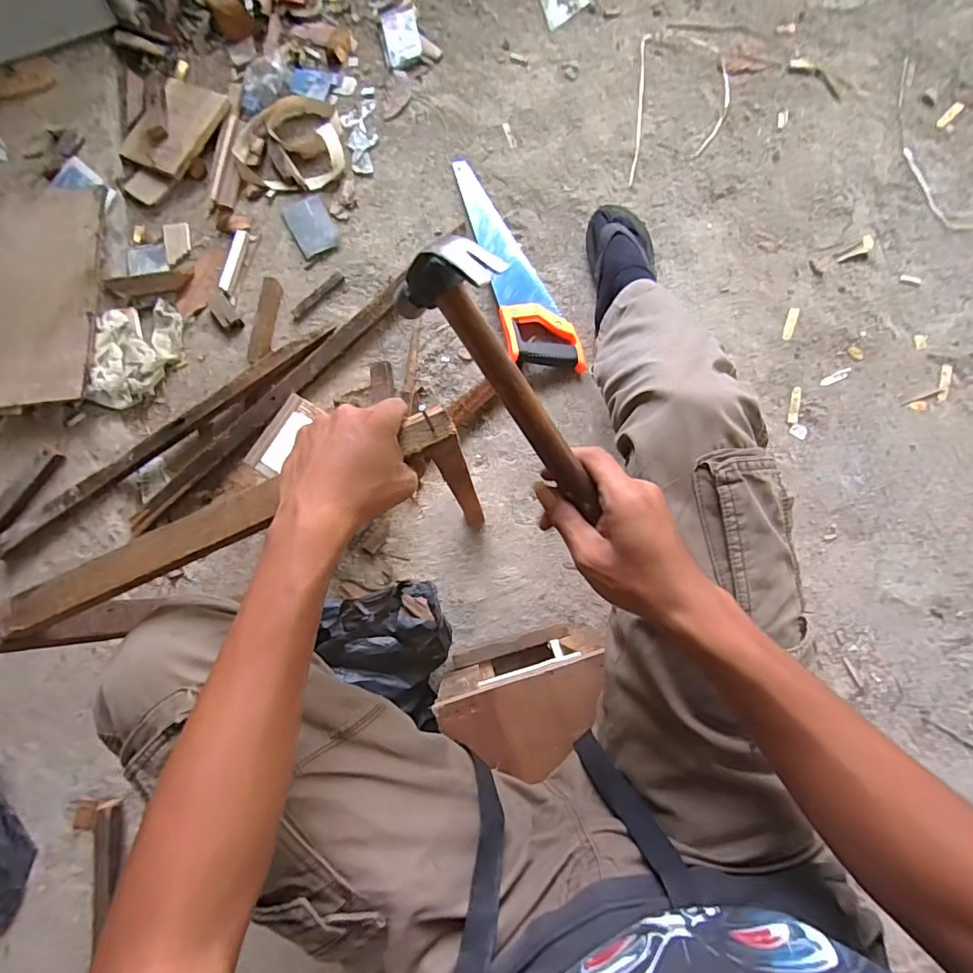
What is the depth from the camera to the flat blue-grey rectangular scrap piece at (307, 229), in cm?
88.5
